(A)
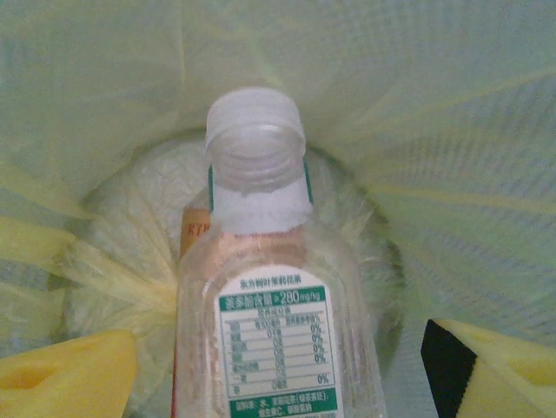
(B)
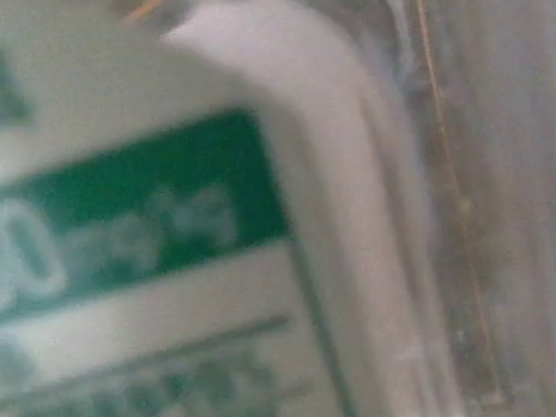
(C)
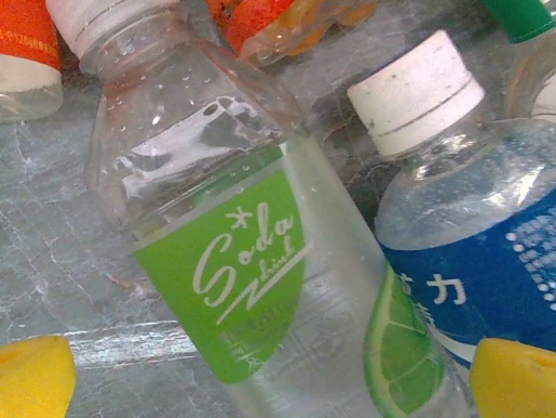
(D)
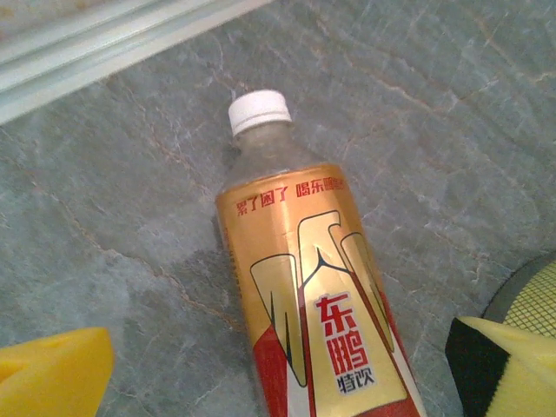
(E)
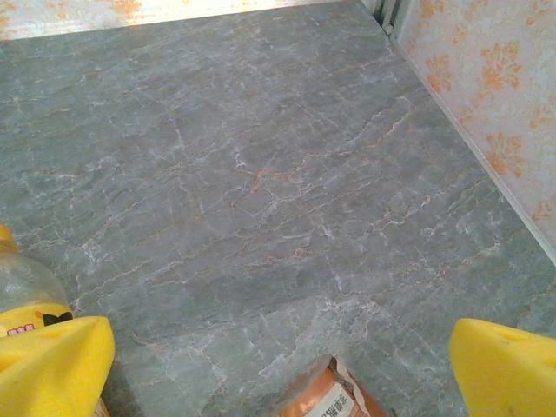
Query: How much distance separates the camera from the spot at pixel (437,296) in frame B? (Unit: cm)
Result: around 7.8 cm
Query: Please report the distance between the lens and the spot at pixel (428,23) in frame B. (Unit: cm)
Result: around 7.0 cm
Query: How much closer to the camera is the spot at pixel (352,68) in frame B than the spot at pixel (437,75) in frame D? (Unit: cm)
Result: 17.3 cm
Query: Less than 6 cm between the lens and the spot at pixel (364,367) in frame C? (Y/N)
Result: N
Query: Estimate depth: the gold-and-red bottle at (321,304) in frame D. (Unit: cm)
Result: around 13.3 cm
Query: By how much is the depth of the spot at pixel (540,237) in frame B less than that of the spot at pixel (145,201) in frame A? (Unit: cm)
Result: 13.3 cm
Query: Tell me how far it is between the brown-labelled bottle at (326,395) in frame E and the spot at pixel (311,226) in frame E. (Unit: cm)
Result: around 14.1 cm
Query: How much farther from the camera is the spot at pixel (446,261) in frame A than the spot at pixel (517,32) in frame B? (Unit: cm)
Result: 8.5 cm
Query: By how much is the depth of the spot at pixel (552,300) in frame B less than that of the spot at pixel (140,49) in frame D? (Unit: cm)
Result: 12.8 cm
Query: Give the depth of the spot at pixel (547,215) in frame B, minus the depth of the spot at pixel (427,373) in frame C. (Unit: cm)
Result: -3.6 cm
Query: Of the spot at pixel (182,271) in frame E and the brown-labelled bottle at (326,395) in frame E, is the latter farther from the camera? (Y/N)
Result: N
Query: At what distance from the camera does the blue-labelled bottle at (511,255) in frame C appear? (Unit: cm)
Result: around 9.5 cm
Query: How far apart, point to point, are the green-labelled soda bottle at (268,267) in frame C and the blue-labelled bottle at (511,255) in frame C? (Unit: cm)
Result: around 5.5 cm
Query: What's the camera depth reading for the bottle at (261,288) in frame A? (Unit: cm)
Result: around 9.7 cm
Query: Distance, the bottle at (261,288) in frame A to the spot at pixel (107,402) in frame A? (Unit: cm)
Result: around 4.6 cm
